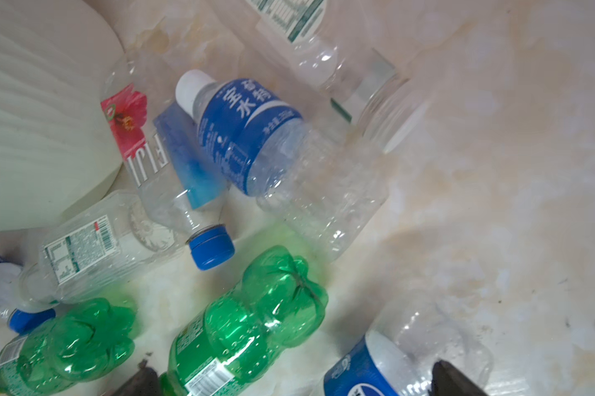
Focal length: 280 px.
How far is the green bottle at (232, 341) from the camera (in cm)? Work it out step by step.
Physical size: about 5.6 cm
Edge pixels: (203, 311), (263, 373)
Size in pixels = sqrt((263 - 203)^2 + (373 - 311)^2) = 86 px
Depth = focal length * physical size / size in pixels = 280 * 5.6 / 86 = 18.2 cm
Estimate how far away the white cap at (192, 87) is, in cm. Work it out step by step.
Physical size: about 2.8 cm
Edge pixels: (181, 107), (202, 71)
Size in pixels = sqrt((202 - 181)^2 + (107 - 71)^2) = 42 px
Depth = focal length * physical size / size in pixels = 280 * 2.8 / 42 = 18.7 cm
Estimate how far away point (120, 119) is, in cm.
20.4
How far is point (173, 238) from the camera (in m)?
0.225
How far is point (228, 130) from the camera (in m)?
0.170
